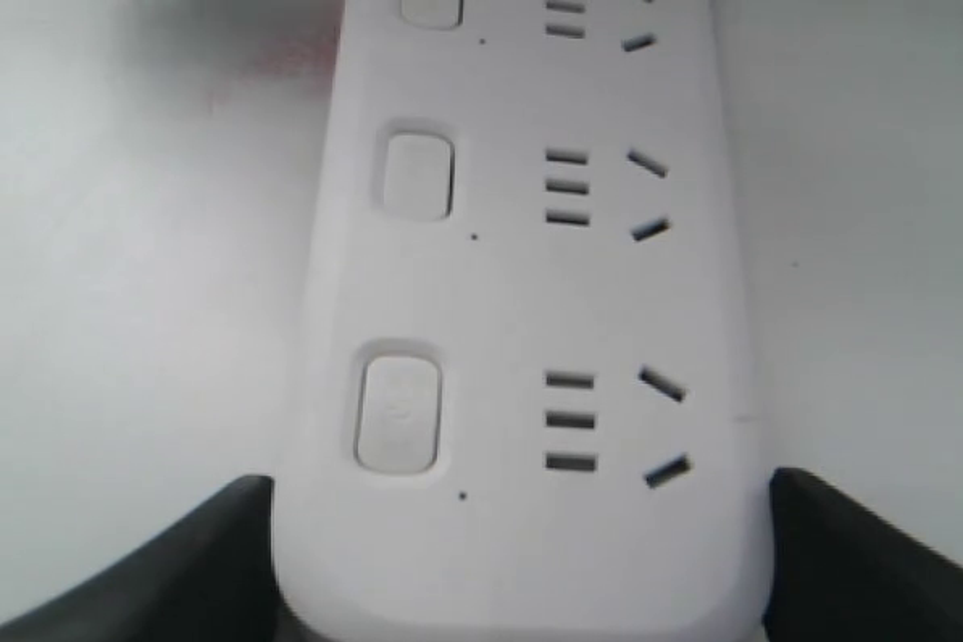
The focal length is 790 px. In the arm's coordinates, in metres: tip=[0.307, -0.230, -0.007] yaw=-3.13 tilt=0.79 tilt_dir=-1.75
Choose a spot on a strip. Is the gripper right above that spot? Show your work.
Strip: pixel (516, 323)
Spot straight below the gripper: (524, 562)
Offset right in the image ≈ -0.005 m
Offset up in the image ≈ 0.030 m
Image right, in the arm's axes = (cos(yaw), sin(yaw)) = (cos(-3.13), sin(-3.13)) = (-1.000, -0.012)
Image up, in the arm's axes = (-sin(yaw), cos(yaw)) = (0.012, -1.000)
Move = offset right × image right + offset up × image up = -0.005 × (-1.000, -0.012) + 0.030 × (0.012, -1.000) = (0.005, -0.030) m
New position = tip + move = (0.307, -0.230) + (0.005, -0.030) = (0.312, -0.260) m
Length of the move = √(0.005² + (-0.030)²) = 0.030 m
Lined up (within 0.02 m)? 0.030 ≥ 0.02, so no
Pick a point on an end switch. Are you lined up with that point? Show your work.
End switch: pixel (399, 412)
Spot straight below the gripper: (524, 562)
Offset right in the image ≈ -0.021 m
Offset up in the image ≈ 0.015 m
Image right, in the arm's axes = (cos(yaw), sin(yaw)) = (cos(-3.13), sin(-3.13)) = (-1.000, -0.012)
Image up, in the arm's axes = (-sin(yaw), cos(yaw)) = (0.012, -1.000)
Move = offset right × image right + offset up × image up = -0.021 × (-1.000, -0.012) + 0.015 × (0.012, -1.000) = (0.021, -0.015) m
New position = tip + move = (0.307, -0.230) + (0.021, -0.015) = (0.328, -0.245) m
Length of the move = √(0.021² + (-0.015)²) = 0.026 m
Lined up (within 0.02 m)? 0.026 ≥ 0.02, so no
